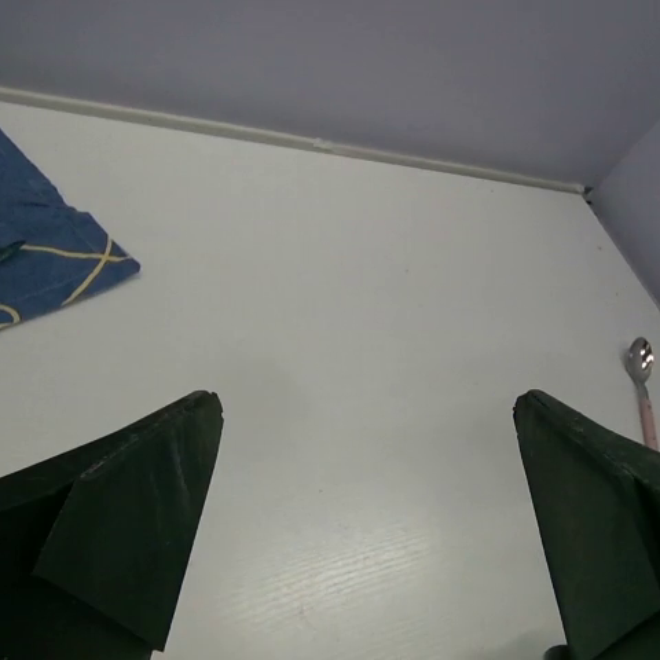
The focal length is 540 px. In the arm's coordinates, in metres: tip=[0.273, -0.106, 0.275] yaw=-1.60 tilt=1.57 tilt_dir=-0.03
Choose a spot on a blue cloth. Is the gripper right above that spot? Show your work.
Blue cloth: pixel (25, 255)
Going straight down, the gripper lands at: (205, 606)
Offset right in the image ≈ -0.189 m
Offset up in the image ≈ 0.231 m
Image right, in the arm's axes = (cos(yaw), sin(yaw)) = (cos(-1.60), sin(-1.60)) = (-0.029, -1.000)
Image up, in the arm's axes = (-sin(yaw), cos(yaw)) = (1.000, -0.029)
Move = offset right × image right + offset up × image up = -0.189 × (-0.029, -1.000) + 0.231 × (1.000, -0.029) = (0.236, 0.182) m
Target = tip + move = (0.273, -0.106) + (0.236, 0.182) = (0.509, 0.076) m
Length of the move = √(0.236² + 0.182²) = 0.298 m
Lined up (within 0.02 m)? 0.298 ≥ 0.02, so no
